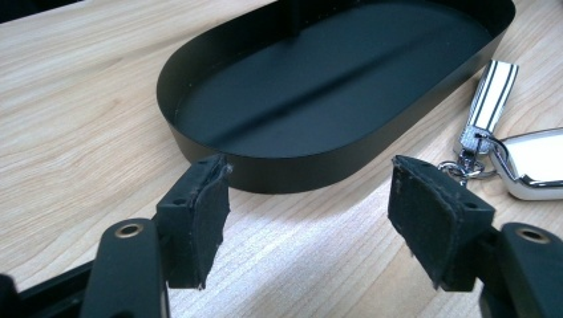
What distance is the black tray at column 279, row 170 from the camera at? (Unit: m)
0.140 meters.
Report the depth value at the silver key fob at column 538, row 164. (Unit: m)
0.146 meters.
How far from the silver key fob at column 538, row 164 is the spot at column 359, row 167? (Unit: m)
0.089 meters.
Between the spot at column 36, row 259 and the spot at column 77, row 146, which is at greater depth?
The spot at column 77, row 146.
What's the camera's distance to the spot at column 359, row 167? (Unit: m)
0.162 meters.
